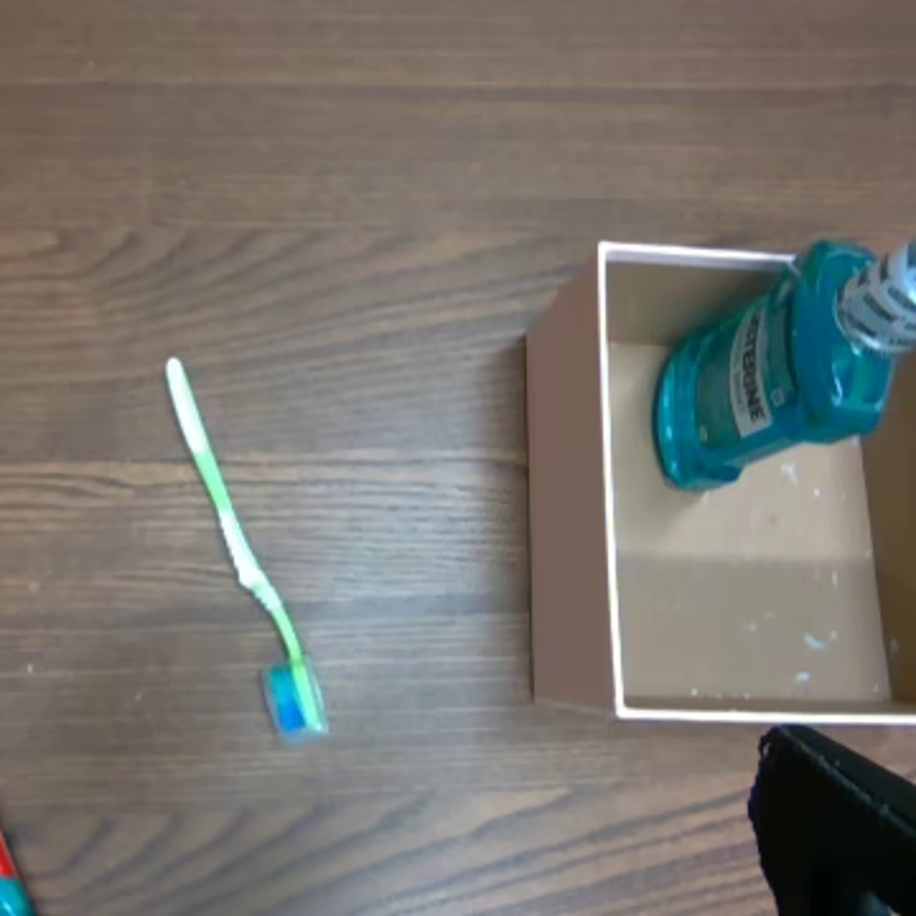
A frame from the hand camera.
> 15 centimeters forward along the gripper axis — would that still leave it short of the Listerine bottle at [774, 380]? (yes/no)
Yes.
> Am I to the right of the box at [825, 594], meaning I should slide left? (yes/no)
No.
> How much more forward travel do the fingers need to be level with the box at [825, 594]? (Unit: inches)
10.7 inches.
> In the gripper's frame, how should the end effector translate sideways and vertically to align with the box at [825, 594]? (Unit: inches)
Right by 9.3 inches, down by 6.7 inches.
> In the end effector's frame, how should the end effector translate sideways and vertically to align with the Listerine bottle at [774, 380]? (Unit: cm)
Right by 15.9 centimeters, down by 3.8 centimeters.
